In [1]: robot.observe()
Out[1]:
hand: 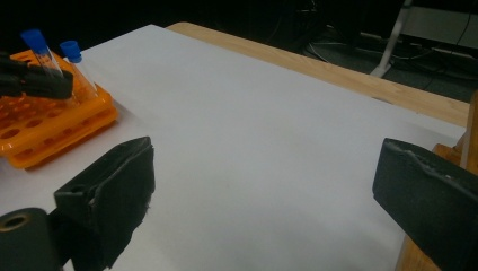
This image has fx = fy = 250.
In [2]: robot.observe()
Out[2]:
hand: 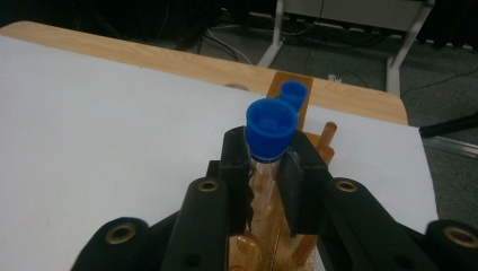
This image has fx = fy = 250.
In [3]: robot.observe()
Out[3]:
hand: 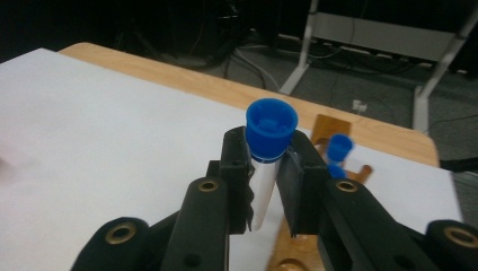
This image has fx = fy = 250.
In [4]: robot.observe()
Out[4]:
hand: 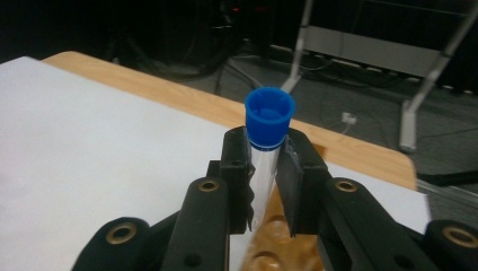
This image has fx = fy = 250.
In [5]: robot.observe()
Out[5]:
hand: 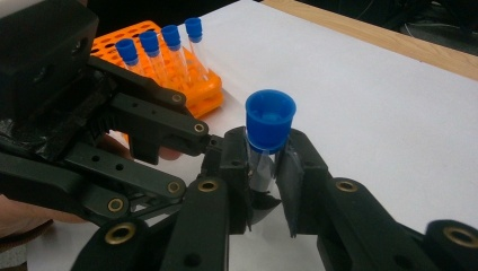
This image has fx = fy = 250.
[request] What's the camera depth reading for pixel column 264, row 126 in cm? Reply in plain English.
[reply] Measured from the camera, pixel column 264, row 126 is 6.9 centimeters away.
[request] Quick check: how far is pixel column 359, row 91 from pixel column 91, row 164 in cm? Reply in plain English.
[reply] The Euclidean distance from pixel column 359, row 91 to pixel column 91, row 164 measures 30.9 centimeters.
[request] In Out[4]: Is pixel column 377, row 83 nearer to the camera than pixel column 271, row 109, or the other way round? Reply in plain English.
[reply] In the depth comparison of pixel column 271, row 109 and pixel column 377, row 83, the closer one is pixel column 271, row 109.
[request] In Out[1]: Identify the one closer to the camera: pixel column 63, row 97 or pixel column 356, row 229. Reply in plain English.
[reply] In the depth comparison of pixel column 63, row 97 and pixel column 356, row 229, the closer one is pixel column 356, row 229.
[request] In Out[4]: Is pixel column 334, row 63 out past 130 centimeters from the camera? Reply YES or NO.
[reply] YES
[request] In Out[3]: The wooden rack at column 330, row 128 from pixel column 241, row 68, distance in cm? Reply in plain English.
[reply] The direct distance between the wooden rack at column 330, row 128 and pixel column 241, row 68 works out to 159.1 centimeters.
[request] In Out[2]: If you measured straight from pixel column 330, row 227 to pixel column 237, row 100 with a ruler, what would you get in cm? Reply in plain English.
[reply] The actual distance between pixel column 330, row 227 and pixel column 237, row 100 is close to 28.0 centimeters.
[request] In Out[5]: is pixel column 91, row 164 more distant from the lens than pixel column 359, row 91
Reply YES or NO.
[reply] NO
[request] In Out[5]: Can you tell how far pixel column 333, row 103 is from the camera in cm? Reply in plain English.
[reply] The estimated depth of pixel column 333, row 103 from the camera is 30.4 centimeters.
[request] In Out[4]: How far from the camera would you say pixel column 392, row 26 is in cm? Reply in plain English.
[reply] The range from the camera to pixel column 392, row 26 is 154.0 centimeters.
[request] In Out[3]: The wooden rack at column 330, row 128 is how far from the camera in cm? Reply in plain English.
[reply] The distance between the lens and the wooden rack at column 330, row 128 is 24.3 centimeters.
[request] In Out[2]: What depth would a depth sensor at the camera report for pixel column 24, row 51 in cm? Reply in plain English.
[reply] The picture puts pixel column 24, row 51 at a depth of 42.3 centimeters.
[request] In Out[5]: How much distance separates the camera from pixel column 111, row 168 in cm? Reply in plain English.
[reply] The z-distance from the camera to pixel column 111, row 168 is 10.1 centimeters.
